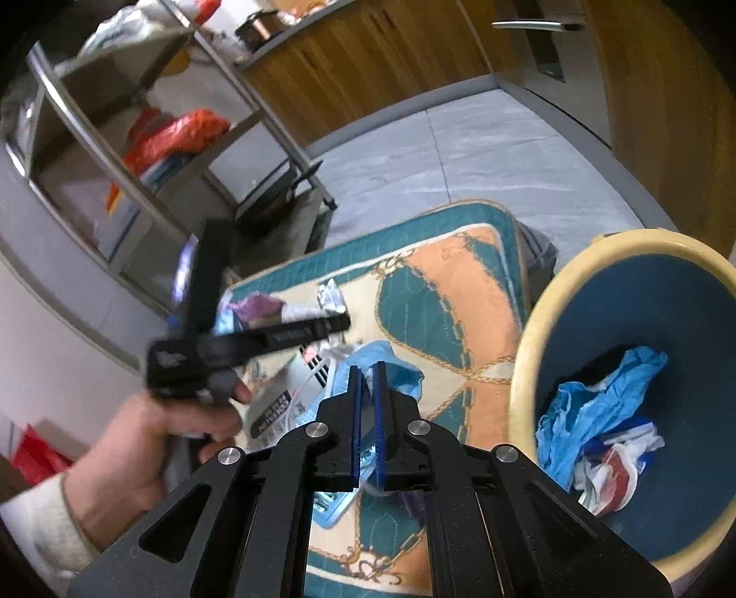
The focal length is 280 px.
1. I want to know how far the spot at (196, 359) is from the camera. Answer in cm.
The spot at (196, 359) is at a depth of 14.0 centimeters.
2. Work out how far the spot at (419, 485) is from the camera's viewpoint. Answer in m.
The camera is separated from the spot at (419, 485) by 0.066 meters.
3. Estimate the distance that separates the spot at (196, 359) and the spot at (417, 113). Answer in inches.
Going straight from the spot at (196, 359) to the spot at (417, 113) covers 62.3 inches.
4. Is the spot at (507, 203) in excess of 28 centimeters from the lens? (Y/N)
Y
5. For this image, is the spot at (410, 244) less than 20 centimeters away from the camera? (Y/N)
N
